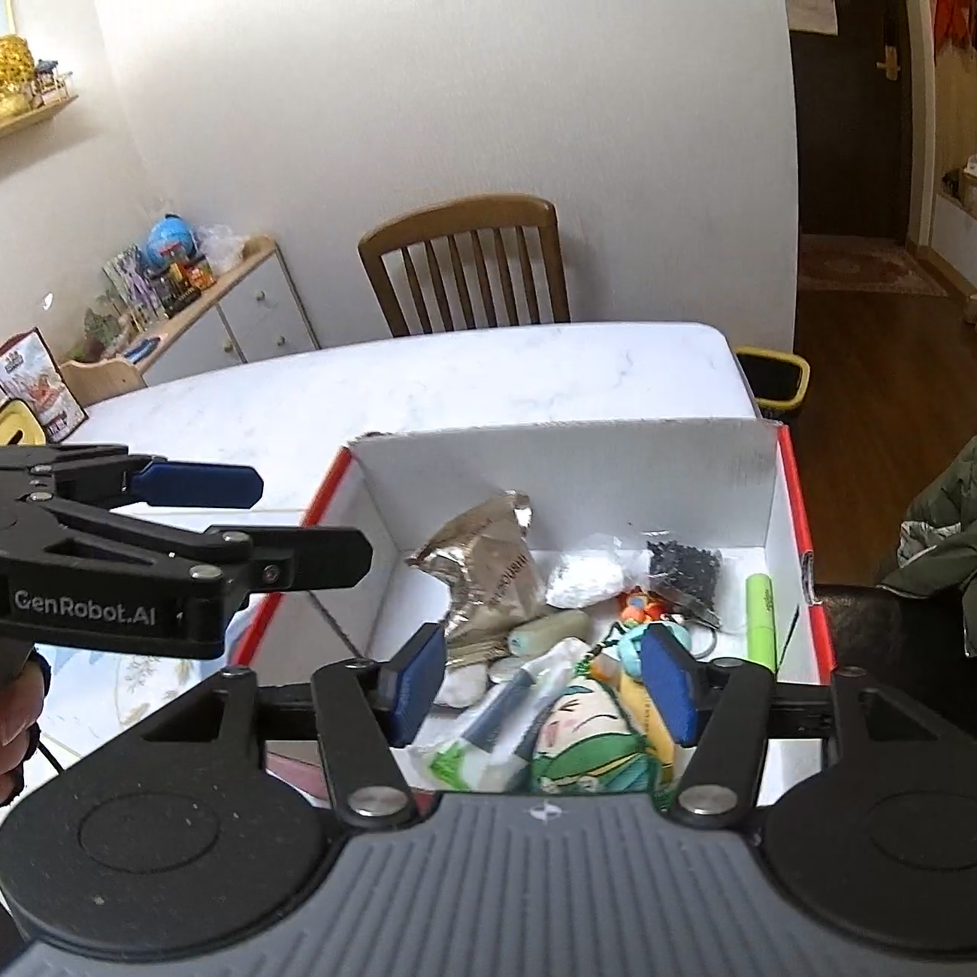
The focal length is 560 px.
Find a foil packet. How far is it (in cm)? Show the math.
Location: (480, 555)
Endpoints: (461, 513), (508, 631)
Span in pixels = sqrt((508 - 461)^2 + (631 - 513)^2) = 127 px
Physical span ≈ 7.6 cm
Distance = focal length * physical span / span in pixels = 560 * 7.6 / 127 = 33.5 cm
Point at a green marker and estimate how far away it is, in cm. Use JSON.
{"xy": [760, 598], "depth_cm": 31.9}
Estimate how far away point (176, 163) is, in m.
1.046
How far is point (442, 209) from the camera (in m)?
1.065
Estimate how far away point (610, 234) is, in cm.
117.5
